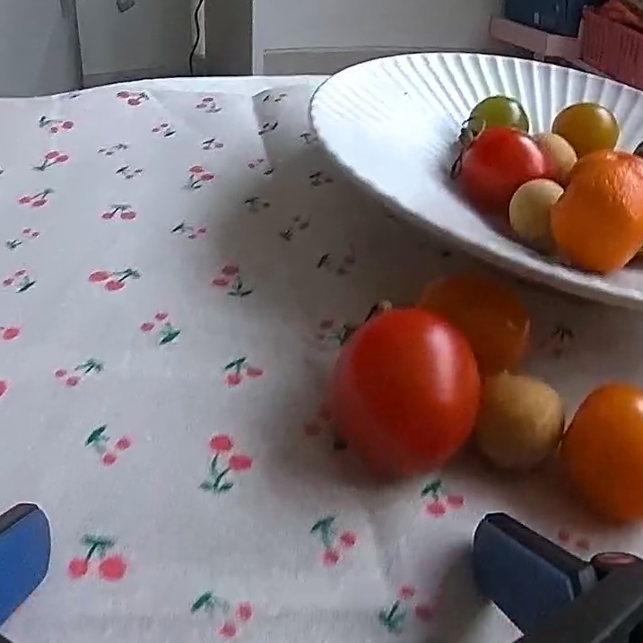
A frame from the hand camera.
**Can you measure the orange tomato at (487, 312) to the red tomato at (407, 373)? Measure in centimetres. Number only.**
4.7

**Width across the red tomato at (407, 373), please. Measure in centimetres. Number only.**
3.8

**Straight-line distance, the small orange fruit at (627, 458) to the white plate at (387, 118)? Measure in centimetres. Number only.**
18.0

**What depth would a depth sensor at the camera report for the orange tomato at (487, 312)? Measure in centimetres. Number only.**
18.5

